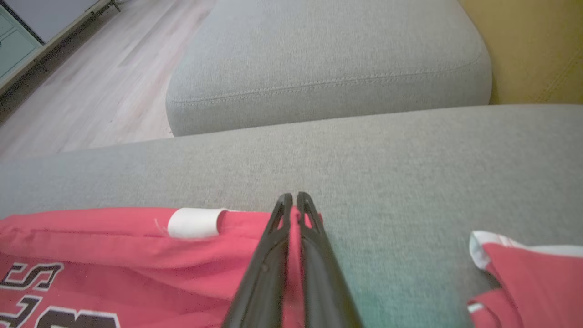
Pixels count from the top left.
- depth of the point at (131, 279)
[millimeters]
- Approx. 158mm
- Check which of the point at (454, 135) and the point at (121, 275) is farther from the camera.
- The point at (454, 135)
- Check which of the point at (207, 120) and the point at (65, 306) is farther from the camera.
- The point at (207, 120)
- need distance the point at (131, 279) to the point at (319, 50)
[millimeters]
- Approx. 357mm
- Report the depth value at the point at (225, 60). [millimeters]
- Approx. 374mm
